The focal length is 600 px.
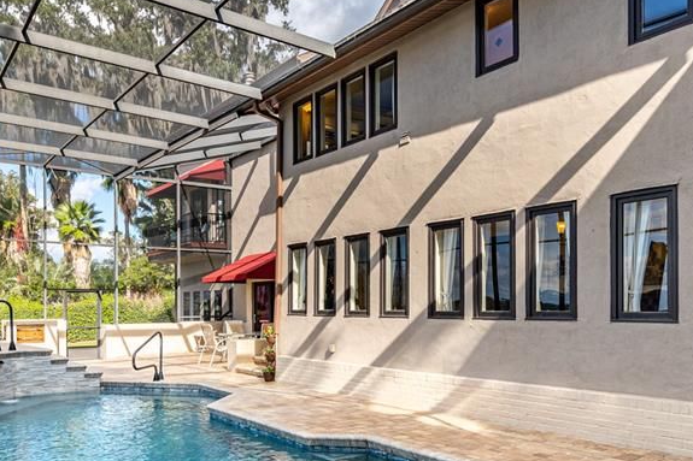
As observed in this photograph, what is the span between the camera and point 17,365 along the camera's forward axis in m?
13.9

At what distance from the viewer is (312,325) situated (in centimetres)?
1402

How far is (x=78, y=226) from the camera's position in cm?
3133

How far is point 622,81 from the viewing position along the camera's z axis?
8624mm

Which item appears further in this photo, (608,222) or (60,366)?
(60,366)

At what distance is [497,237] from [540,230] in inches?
32.6

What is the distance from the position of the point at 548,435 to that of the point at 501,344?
1.60 meters

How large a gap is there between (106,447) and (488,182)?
7722 millimetres

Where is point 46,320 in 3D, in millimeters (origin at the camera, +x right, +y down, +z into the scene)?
(-9066, 2742, 17497)

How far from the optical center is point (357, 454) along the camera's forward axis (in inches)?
332

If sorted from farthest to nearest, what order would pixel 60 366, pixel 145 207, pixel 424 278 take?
pixel 145 207 > pixel 60 366 > pixel 424 278

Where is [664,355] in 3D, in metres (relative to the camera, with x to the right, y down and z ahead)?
(4.13, 1.65, 7.77)

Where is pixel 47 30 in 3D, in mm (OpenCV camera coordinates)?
(-5321, -3505, 10909)

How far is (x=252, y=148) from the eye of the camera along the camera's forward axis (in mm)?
18951

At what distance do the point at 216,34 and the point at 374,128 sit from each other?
12.0 ft

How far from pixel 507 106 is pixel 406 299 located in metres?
3.98

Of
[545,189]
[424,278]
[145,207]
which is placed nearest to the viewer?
[545,189]

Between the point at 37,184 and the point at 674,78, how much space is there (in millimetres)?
32366

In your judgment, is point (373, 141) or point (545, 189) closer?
point (545, 189)

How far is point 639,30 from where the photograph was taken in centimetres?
859

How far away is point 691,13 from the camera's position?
8.09 meters

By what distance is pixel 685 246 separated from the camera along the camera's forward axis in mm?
7751

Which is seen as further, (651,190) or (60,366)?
(60,366)
